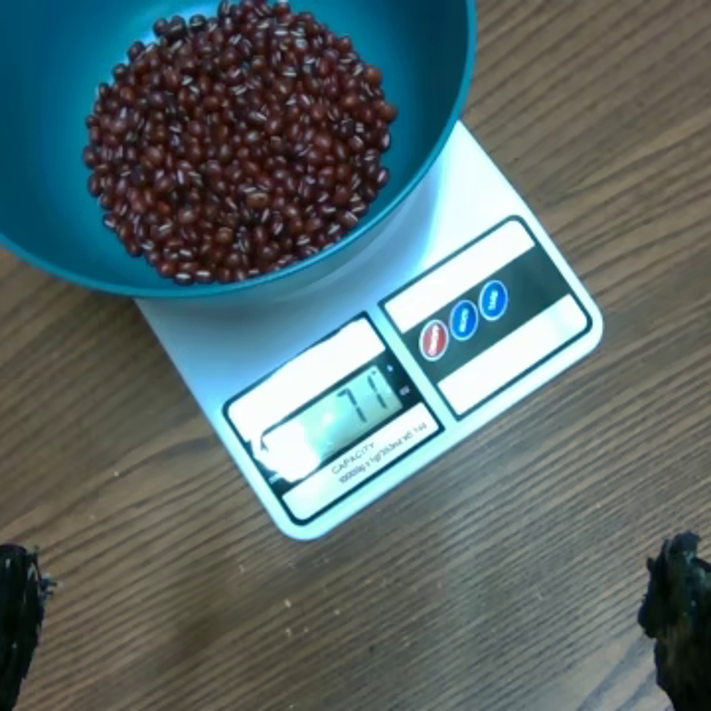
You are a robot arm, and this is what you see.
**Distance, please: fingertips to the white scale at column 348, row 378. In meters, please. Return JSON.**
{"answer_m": 0.156}

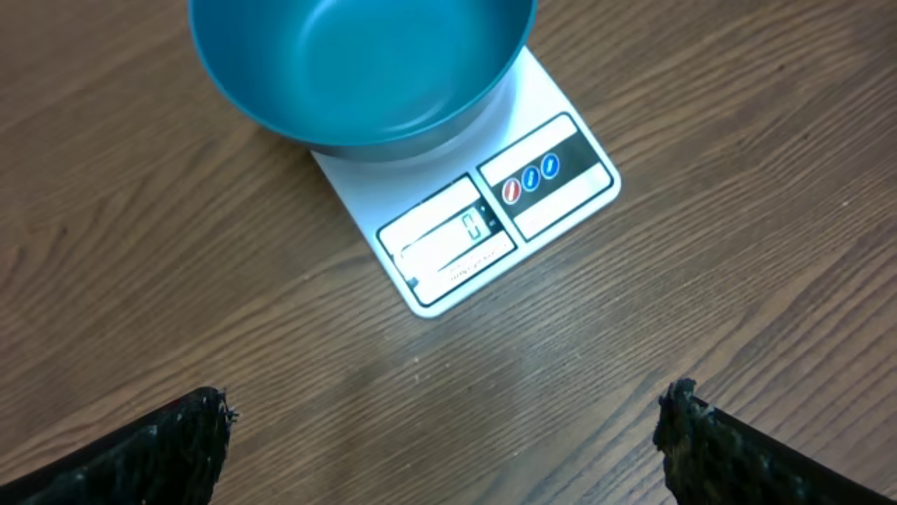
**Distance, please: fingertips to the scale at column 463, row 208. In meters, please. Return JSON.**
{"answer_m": 0.191}

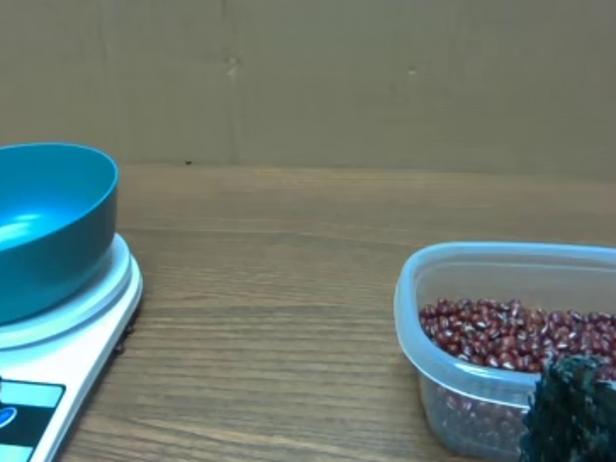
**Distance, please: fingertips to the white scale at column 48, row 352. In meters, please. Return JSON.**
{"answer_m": 0.290}

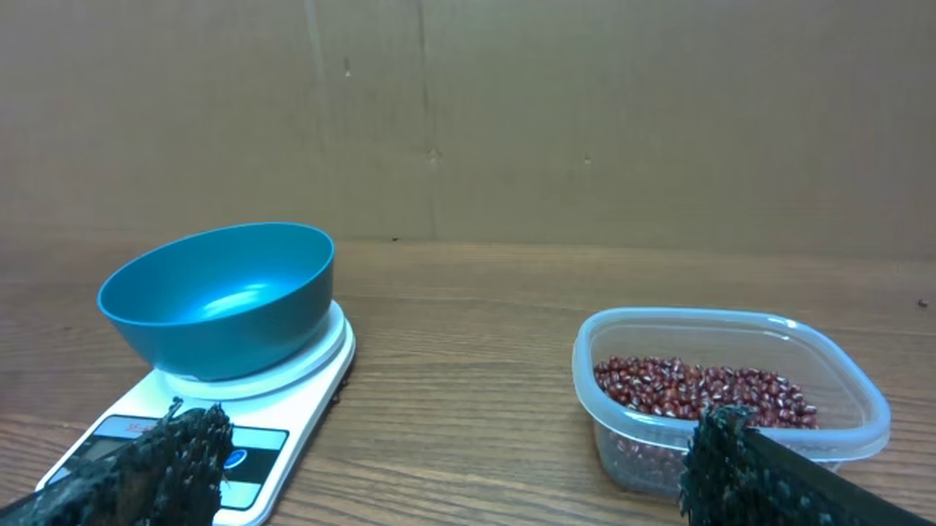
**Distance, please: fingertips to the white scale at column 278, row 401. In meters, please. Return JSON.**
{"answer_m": 0.289}

